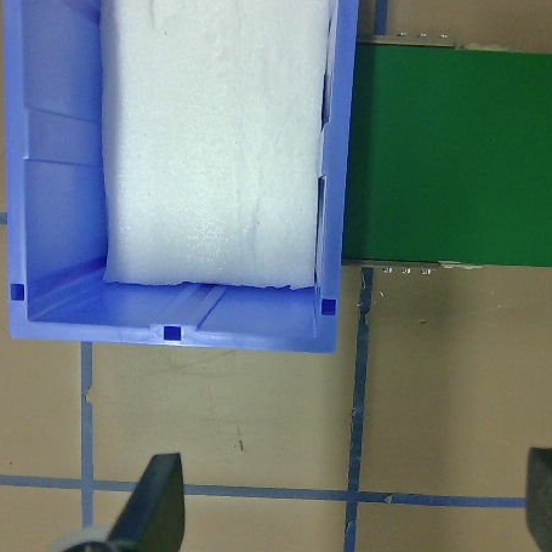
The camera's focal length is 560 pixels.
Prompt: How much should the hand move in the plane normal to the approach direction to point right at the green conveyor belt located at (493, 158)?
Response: right 11.7 cm, up 10.4 cm

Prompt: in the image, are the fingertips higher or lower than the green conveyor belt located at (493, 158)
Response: lower

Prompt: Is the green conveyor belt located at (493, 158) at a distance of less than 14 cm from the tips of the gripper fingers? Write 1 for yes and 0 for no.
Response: 0

